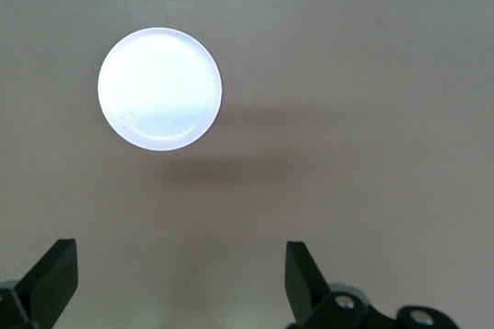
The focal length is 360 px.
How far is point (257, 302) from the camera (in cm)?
62.5
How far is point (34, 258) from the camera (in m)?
0.61
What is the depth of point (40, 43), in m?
0.54
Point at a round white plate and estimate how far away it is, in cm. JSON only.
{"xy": [160, 88], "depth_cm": 54.7}
